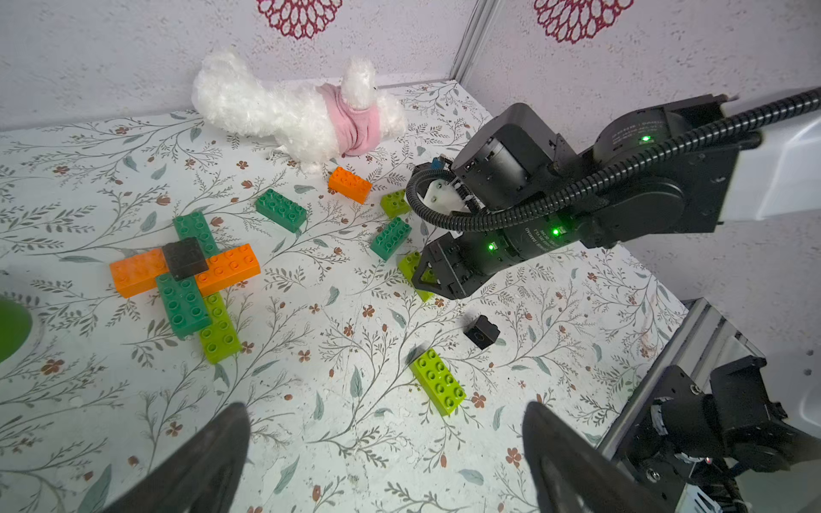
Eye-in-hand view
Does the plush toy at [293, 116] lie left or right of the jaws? left
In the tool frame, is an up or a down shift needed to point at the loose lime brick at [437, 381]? down
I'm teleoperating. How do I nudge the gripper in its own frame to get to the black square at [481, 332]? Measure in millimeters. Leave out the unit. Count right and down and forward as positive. +120, +169, +230
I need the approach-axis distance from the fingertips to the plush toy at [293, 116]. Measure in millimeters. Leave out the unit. 367
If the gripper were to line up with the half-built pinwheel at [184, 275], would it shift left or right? left
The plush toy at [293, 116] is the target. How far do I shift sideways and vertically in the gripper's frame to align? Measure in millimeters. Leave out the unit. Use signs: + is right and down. -132, -68
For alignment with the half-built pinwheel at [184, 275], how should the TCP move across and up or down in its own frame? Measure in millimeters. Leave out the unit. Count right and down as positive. -216, +68
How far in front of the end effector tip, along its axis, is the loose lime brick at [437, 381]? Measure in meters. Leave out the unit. 0.173
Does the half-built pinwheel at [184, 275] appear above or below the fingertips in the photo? above
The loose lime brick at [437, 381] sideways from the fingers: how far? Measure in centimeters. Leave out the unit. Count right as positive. +5.4
